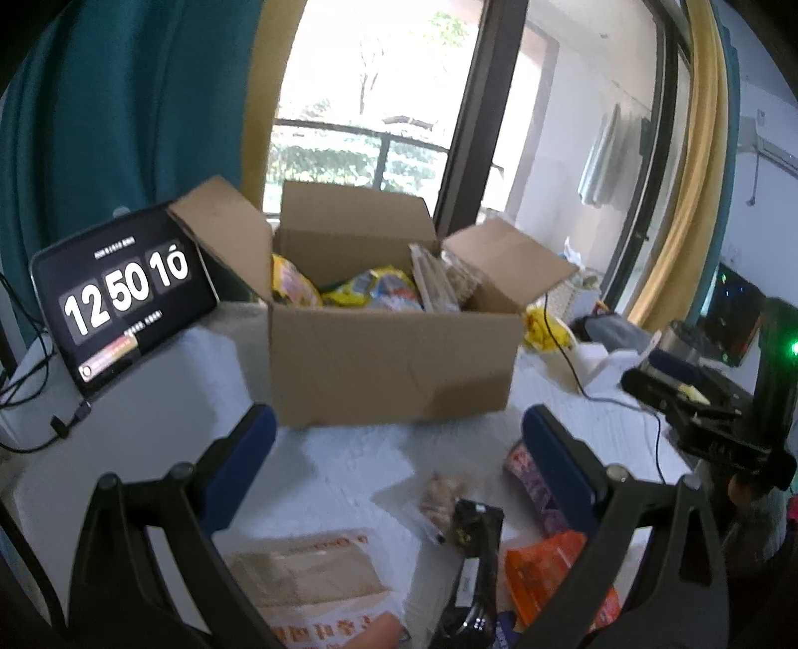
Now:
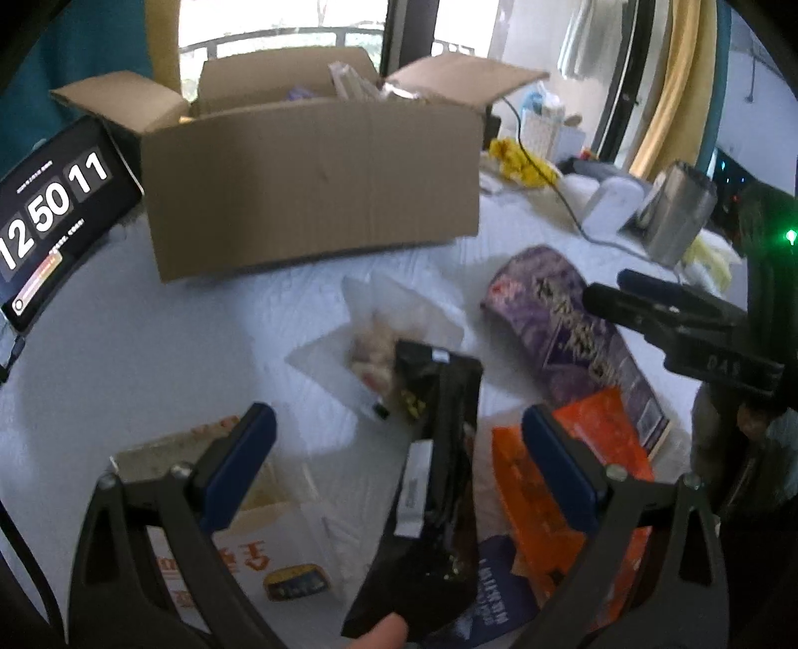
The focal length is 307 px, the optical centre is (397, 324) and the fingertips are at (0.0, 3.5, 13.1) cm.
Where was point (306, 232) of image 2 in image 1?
[391, 411]
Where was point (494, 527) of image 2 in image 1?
[505, 606]
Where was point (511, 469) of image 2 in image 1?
[517, 573]
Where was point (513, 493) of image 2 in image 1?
[518, 587]
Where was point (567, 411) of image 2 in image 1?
[554, 540]
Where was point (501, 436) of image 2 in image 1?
[513, 555]
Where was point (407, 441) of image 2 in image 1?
[460, 558]
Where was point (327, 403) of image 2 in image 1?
[402, 531]
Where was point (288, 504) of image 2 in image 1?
[384, 593]
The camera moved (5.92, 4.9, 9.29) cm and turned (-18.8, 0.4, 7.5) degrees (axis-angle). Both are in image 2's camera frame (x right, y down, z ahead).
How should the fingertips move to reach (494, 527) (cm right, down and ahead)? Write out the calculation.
Match in image 1: (505, 606)
Lens distortion: too large to triangulate
Estimated depth ~ 12.7 cm
Right of the camera ~ 5.0 cm
Down from the camera ~ 10.5 cm
From the fingertips = (right, down, depth) - fingertips = (5.0, 10.5, 12.7) - (0.0, 3.5, 13.1) = (5.0, 7.0, -0.4) cm
Is that point where the fingertips would close? no
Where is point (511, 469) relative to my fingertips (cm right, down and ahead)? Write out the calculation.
Match in image 1: (517, 573)
Lens distortion: too large to triangulate
Estimated depth ~ 11.9 cm
Right of the camera ~ 5.1 cm
Down from the camera ~ 6.4 cm
From the fingertips = (right, down, depth) - fingertips = (5.1, 6.4, 11.9) - (0.0, 3.5, 13.1) = (5.1, 2.9, -1.2) cm
Is that point where the fingertips would close? no
